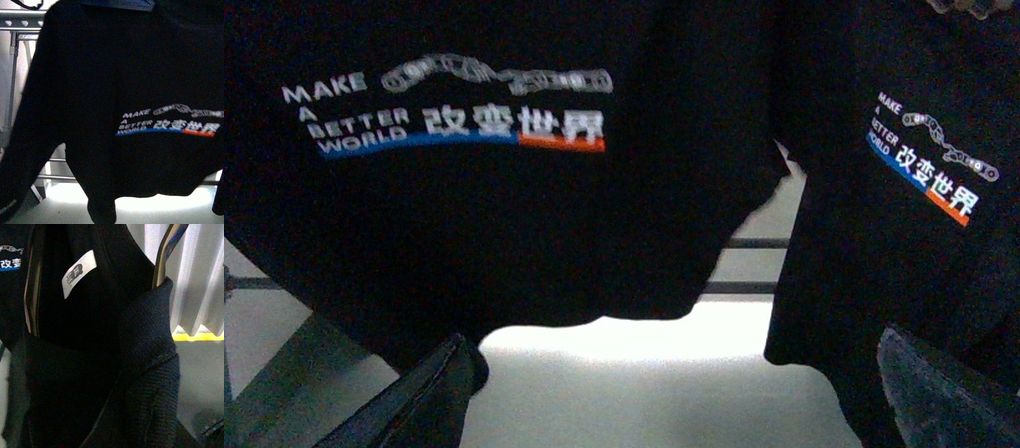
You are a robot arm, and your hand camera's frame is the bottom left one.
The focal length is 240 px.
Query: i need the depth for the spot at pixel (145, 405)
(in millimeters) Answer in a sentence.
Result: From where the picture was taken, the spot at pixel (145, 405) is about 67 mm away.
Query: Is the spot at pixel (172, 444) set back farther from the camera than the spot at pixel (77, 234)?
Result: No
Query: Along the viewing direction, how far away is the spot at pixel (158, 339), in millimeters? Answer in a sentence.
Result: The range from the camera to the spot at pixel (158, 339) is 67 mm.
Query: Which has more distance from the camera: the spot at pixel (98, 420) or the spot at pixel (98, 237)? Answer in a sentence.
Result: Of the pair the spot at pixel (98, 237) and the spot at pixel (98, 420), the one farther out is the spot at pixel (98, 237).
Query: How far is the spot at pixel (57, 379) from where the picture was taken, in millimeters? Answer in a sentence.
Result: The distance between the lens and the spot at pixel (57, 379) is 117 mm.
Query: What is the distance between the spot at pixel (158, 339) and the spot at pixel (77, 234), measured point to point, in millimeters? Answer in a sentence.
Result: The real-world distance between the spot at pixel (158, 339) and the spot at pixel (77, 234) is approximately 115 mm.
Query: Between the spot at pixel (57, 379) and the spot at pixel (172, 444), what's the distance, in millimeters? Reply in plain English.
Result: Straight-line distance, the spot at pixel (57, 379) to the spot at pixel (172, 444): 71 mm.
